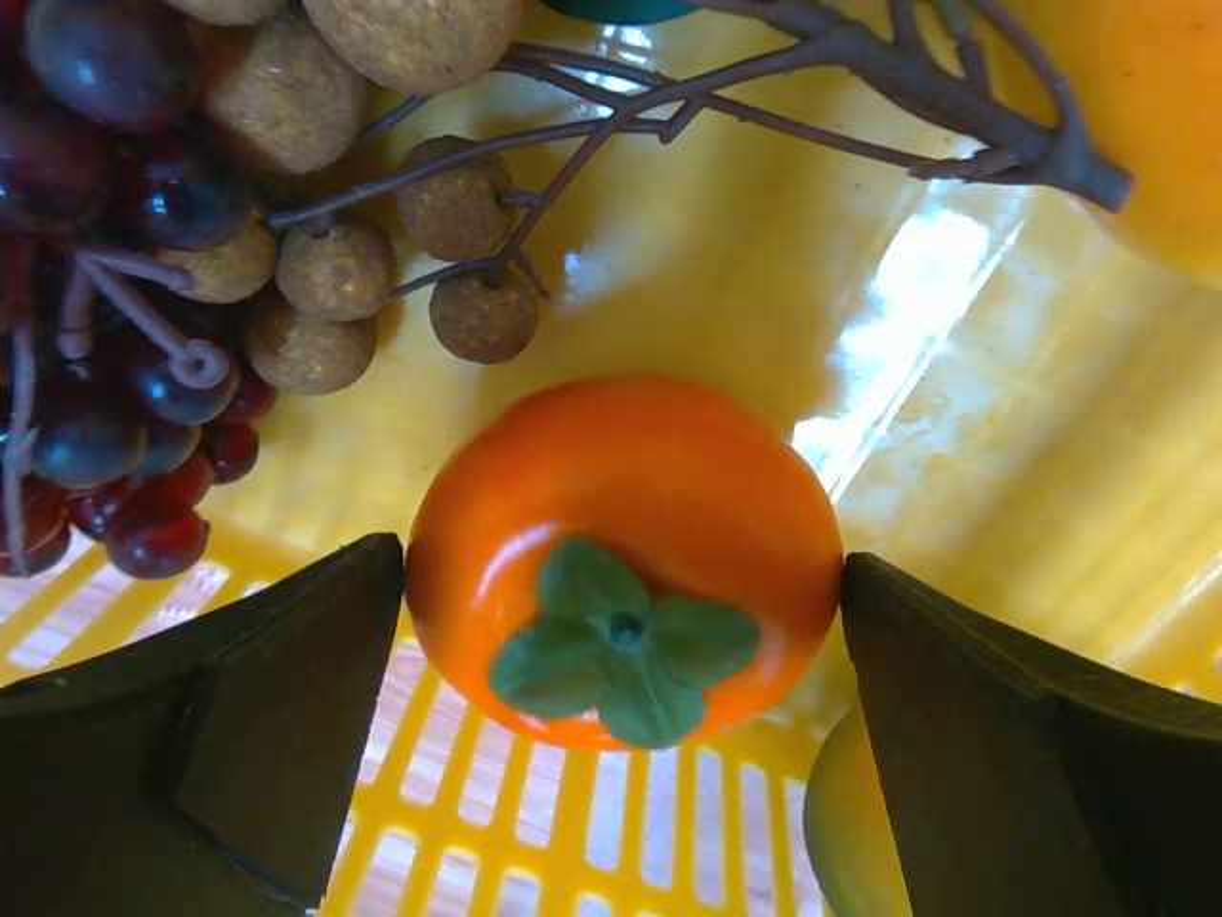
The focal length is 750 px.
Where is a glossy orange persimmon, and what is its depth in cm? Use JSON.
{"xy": [646, 467], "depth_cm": 12.9}
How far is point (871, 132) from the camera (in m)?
0.141
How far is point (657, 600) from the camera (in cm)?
12.9
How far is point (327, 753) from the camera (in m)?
0.114
